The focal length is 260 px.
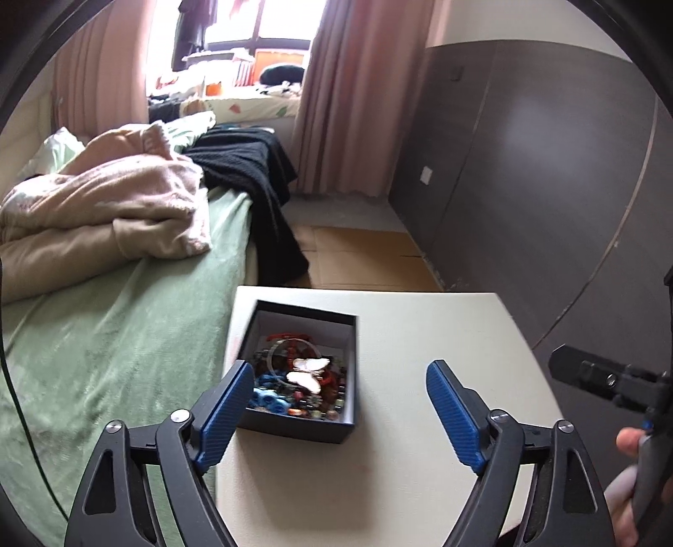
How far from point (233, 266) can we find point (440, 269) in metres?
0.96

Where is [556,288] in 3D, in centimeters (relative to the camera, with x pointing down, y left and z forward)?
(-1.2, -59.4, 52.0)

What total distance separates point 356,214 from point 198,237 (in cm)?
119.5

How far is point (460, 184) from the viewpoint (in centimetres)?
93.2

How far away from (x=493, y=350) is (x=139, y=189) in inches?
23.83

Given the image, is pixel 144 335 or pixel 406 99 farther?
pixel 406 99

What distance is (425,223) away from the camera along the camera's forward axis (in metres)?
1.22

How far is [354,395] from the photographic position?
7.37 inches

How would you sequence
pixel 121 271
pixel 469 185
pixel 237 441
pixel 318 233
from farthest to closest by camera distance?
1. pixel 318 233
2. pixel 469 185
3. pixel 121 271
4. pixel 237 441

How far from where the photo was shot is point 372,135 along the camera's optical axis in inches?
50.84

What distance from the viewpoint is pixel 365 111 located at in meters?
1.19

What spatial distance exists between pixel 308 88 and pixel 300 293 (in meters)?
1.26

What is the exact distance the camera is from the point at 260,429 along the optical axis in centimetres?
19.1

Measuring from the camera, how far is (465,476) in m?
0.18

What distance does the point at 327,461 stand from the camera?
19.0 cm

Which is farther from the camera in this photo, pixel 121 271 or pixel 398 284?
pixel 398 284

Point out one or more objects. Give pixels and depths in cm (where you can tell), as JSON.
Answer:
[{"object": "black garment", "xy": [251, 177], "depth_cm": 57.3}, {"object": "beige blanket", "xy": [104, 202]}, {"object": "black open box", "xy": [336, 424], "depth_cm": 16.7}, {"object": "green sheet", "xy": [104, 337]}, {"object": "dark wall panel", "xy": [525, 188], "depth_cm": 60.5}, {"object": "cream table", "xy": [421, 441], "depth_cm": 21.4}]

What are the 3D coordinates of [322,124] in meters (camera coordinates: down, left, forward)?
(-0.917, 0.086, 1.197)
